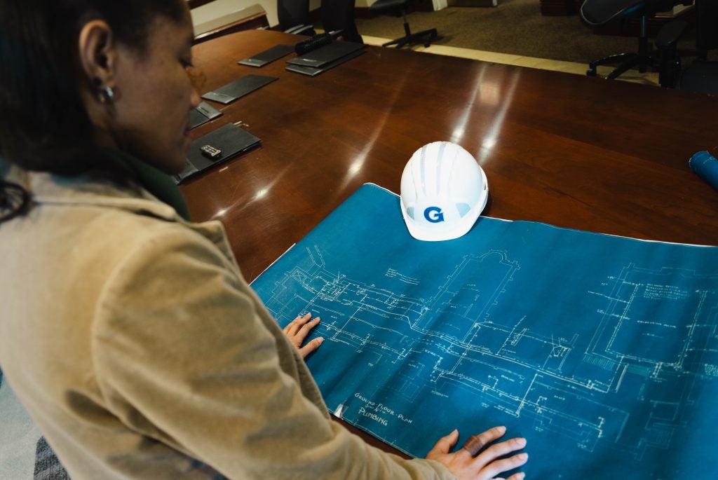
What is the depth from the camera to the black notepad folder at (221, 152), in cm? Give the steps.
Edges: (176, 178), (259, 138)
Actual size across the line of sight ≈ 34.2 cm
Size in pixels = sqrt((259 - 176)^2 + (178 - 138)^2) = 92 px
Focal length ≈ 490 px
Depth = focal length * actual size / size in pixels = 490 * 34.2 / 92 = 182.2 cm
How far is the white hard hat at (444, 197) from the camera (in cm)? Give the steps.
Edges: (444, 141), (444, 240)
Actual size across the line of sight ≈ 22.8 cm
Size in pixels = 240 - 141 = 99 px
Depth = focal length * actual size / size in pixels = 490 * 22.8 / 99 = 112.8 cm
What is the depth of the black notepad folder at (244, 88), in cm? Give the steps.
Edges: (202, 97), (276, 78)
Actual size across the line of sight ≈ 36.4 cm
Size in pixels = sqrt((276 - 202)^2 + (97 - 78)^2) = 76 px
Depth = focal length * actual size / size in pixels = 490 * 36.4 / 76 = 234.7 cm
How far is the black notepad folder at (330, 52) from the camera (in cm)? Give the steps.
Edges: (287, 62), (364, 45)
Actual size across the line of sight ≈ 36.8 cm
Size in pixels = sqrt((364 - 287)^2 + (62 - 45)^2) = 79 px
Depth = focal length * actual size / size in pixels = 490 * 36.8 / 79 = 228.3 cm
